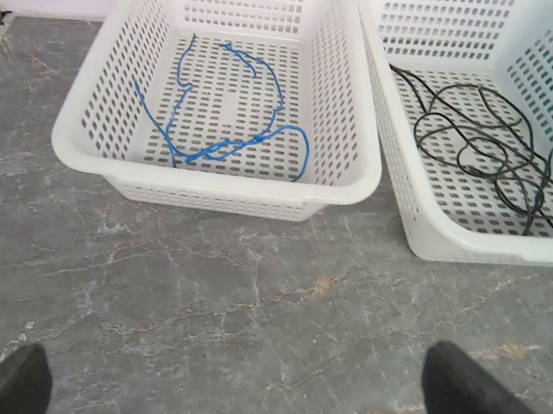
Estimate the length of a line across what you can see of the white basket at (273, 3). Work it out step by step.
True size ≈ 26.8 cm
Edges: (85, 59), (372, 98)
Apparent size = √((372 − 85)² + (98 − 59)²) = 290 px
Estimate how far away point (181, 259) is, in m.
0.361
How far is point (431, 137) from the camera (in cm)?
45.7
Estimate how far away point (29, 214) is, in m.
0.381
